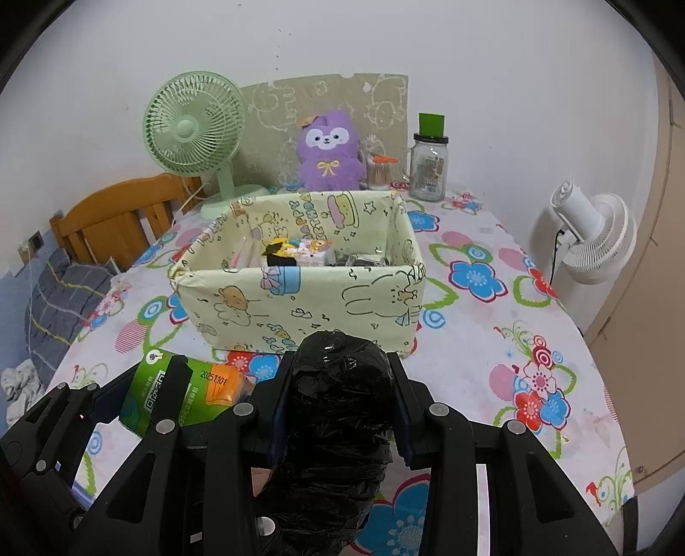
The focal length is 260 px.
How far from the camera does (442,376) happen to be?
0.21m

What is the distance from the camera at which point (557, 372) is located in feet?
0.62

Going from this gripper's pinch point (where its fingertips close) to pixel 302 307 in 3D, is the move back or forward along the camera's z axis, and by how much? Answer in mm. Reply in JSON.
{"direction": "forward", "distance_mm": 58}

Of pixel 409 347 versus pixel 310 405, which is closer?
pixel 310 405

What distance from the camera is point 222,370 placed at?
11.5 centimetres

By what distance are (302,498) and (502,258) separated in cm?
39.4

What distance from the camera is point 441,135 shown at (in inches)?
16.52

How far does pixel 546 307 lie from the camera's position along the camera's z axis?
0.846ft

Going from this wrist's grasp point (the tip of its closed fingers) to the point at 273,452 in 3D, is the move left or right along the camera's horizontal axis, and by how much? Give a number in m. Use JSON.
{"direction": "left", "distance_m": 0.020}

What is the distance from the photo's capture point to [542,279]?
0.30 meters

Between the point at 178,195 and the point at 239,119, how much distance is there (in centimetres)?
37.1

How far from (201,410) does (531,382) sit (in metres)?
0.26

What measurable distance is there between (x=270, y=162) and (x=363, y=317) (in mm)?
577

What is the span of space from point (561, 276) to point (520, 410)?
756 millimetres

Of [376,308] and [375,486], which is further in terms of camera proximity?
[376,308]

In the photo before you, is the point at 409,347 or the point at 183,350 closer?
the point at 409,347

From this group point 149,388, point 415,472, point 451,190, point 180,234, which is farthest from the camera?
point 451,190

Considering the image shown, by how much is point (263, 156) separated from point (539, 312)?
2.195ft

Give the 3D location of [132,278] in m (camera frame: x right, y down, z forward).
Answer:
(-0.371, -0.027, 0.363)

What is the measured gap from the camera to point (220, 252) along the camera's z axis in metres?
0.25

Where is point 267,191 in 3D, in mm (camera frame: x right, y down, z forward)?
(-172, -240, 576)

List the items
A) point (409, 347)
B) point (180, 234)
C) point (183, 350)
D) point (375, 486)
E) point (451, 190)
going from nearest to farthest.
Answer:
point (375, 486) → point (409, 347) → point (183, 350) → point (180, 234) → point (451, 190)

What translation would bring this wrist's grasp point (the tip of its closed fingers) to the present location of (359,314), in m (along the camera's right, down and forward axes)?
(0.012, -0.021, 0.059)

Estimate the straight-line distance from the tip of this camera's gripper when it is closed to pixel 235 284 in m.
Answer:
0.10

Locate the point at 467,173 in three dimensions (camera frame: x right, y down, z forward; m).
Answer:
(0.332, -0.313, 0.583)

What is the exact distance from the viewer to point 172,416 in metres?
0.10

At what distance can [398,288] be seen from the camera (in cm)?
17.1
